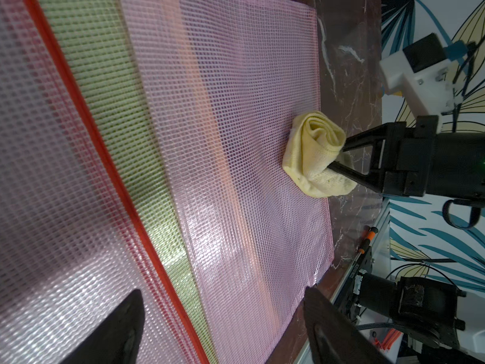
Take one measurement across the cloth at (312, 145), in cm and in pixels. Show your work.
True size ≈ 10.5 cm
Edge pixels: (305, 113), (324, 197)
Apparent size = √((324 − 305)² + (197 − 113)²) = 86 px
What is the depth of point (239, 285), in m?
0.199
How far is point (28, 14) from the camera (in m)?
0.092
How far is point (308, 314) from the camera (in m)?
0.089
